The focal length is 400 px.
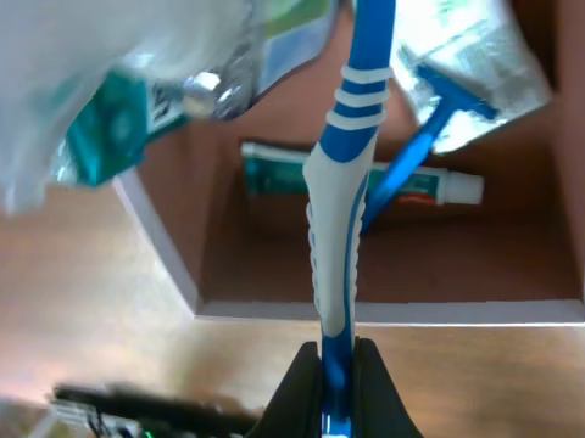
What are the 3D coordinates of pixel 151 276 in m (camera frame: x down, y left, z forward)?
(0.053, 0.128, 0.374)

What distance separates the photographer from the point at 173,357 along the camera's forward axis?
0.44 m

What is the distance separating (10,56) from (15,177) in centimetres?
2.4

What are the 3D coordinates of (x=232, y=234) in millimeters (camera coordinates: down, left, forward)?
(10, 38, 259)

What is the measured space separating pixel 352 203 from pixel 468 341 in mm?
264

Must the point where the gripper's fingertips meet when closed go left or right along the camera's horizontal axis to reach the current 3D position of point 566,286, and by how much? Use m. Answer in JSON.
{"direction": "right", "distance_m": 0.108}

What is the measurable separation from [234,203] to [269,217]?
27 mm

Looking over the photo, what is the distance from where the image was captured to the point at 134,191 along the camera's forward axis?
7.63 inches

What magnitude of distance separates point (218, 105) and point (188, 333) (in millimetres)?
318

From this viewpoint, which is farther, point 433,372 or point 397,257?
point 433,372

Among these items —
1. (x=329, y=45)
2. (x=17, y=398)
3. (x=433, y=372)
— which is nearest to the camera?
(x=329, y=45)

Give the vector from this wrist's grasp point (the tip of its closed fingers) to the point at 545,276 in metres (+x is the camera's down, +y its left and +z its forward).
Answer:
(-0.008, -0.106, 0.073)

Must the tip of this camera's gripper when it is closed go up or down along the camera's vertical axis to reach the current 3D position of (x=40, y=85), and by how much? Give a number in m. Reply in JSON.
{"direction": "up", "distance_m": 0.062}

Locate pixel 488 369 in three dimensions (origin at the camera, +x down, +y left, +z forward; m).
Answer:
(0.117, -0.152, 0.294)

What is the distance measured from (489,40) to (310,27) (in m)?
0.08

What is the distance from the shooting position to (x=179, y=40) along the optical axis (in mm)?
101

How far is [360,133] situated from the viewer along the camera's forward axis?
0.210ft

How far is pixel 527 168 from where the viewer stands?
0.664 feet

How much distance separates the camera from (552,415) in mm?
297

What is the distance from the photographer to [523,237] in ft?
0.66

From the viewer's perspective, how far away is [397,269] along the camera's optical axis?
205 millimetres

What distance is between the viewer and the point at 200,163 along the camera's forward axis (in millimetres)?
236

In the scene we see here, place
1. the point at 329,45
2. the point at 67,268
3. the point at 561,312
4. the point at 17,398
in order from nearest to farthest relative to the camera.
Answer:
1. the point at 561,312
2. the point at 329,45
3. the point at 67,268
4. the point at 17,398

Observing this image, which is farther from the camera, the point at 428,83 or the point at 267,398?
the point at 267,398

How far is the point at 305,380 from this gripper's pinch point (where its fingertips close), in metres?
0.02

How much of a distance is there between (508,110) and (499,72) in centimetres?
1.7

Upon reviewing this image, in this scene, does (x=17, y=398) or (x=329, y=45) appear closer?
(x=329, y=45)
